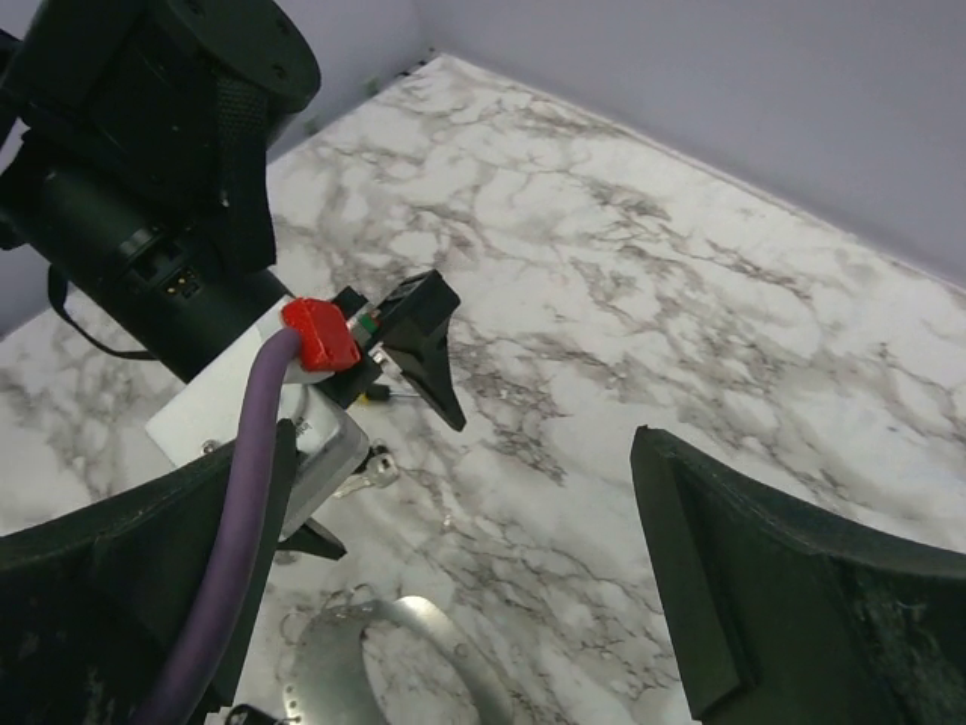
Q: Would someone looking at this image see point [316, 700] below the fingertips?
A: yes
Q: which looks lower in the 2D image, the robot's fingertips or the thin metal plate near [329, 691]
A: the thin metal plate near [329, 691]
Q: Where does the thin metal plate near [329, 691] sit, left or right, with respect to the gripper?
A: left
